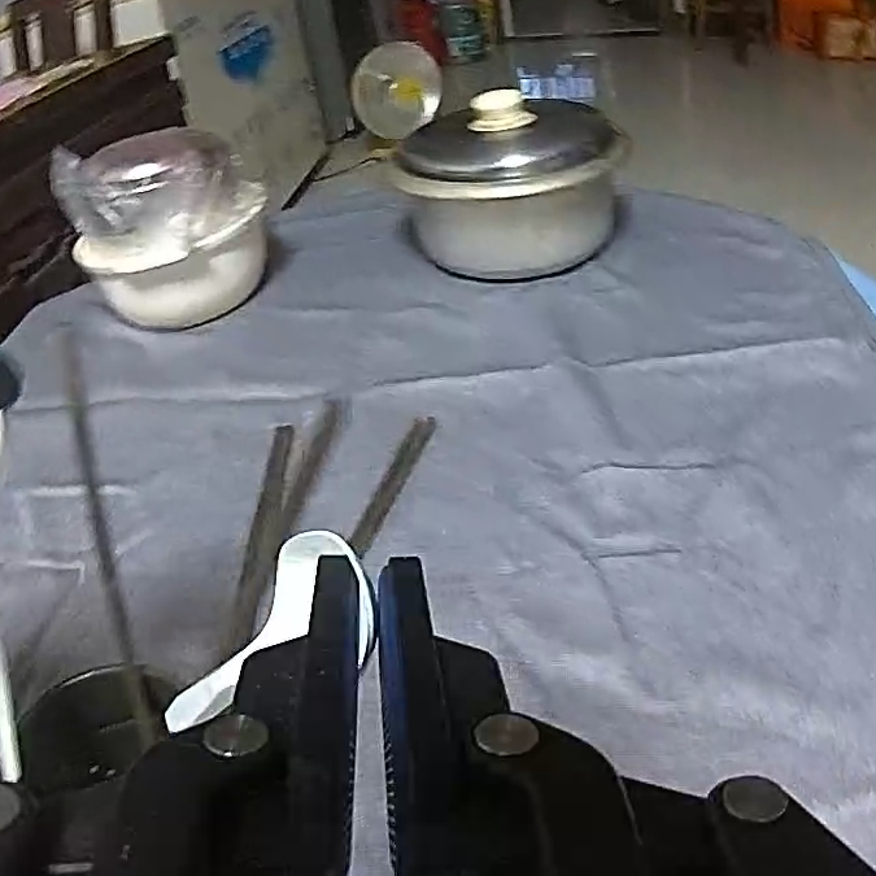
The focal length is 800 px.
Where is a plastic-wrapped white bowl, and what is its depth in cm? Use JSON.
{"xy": [196, 288], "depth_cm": 67.3}
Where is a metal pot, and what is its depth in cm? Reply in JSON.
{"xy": [506, 182], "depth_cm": 59.7}
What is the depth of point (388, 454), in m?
0.500
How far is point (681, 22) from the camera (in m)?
4.027
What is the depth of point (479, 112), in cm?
64.8
